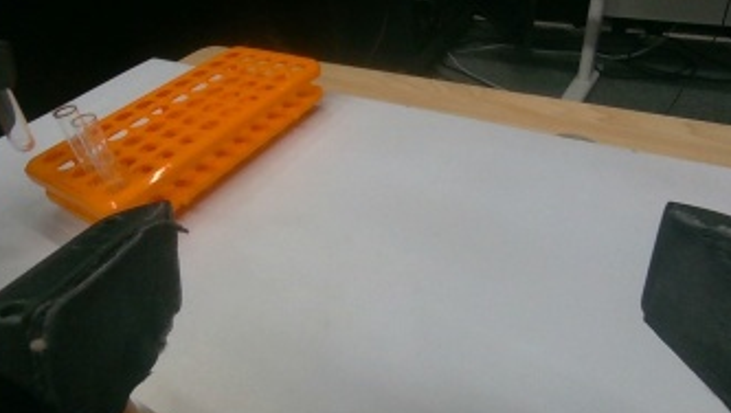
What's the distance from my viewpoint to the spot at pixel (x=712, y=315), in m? 0.073 m
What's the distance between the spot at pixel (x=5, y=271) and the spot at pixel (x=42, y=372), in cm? 37.5 cm
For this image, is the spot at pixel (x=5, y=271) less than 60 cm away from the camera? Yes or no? yes
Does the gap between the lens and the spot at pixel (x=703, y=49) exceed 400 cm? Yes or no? no
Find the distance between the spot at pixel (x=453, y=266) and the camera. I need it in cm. 30.5 cm
